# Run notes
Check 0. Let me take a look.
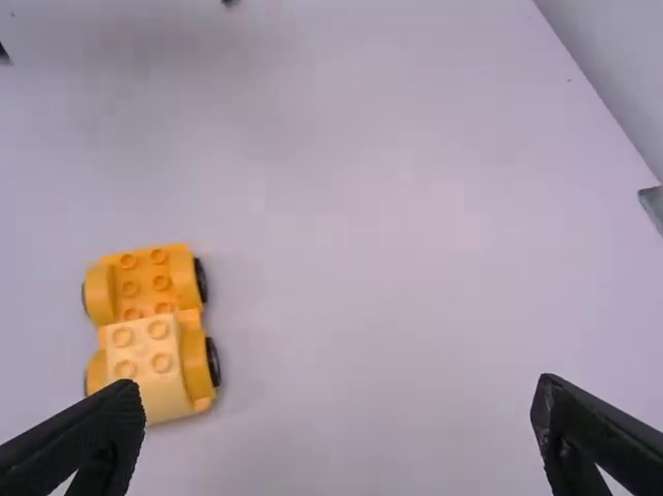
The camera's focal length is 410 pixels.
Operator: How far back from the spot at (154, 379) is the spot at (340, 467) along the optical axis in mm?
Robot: 29
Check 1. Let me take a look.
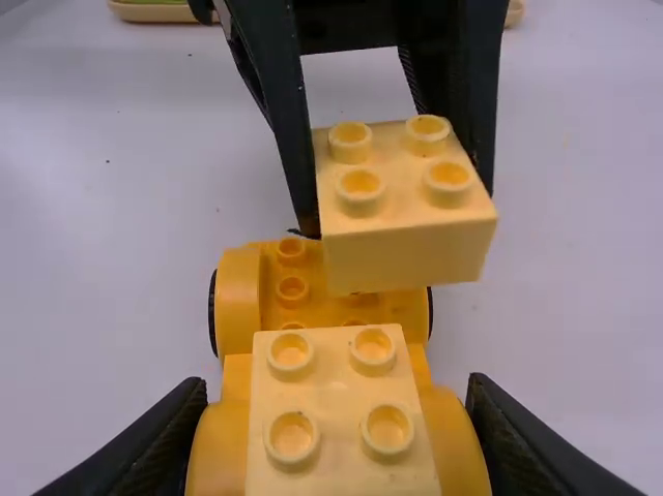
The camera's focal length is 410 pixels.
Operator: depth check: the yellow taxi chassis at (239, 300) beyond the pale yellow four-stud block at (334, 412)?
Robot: Yes.
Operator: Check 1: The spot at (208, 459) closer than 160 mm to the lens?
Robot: Yes.
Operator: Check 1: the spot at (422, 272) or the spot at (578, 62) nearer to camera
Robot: spot at (422, 272)
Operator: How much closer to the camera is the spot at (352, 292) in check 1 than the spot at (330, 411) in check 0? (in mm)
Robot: 138
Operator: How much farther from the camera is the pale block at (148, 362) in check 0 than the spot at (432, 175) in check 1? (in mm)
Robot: 106
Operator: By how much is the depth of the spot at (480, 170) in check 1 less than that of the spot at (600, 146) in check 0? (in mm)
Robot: 255
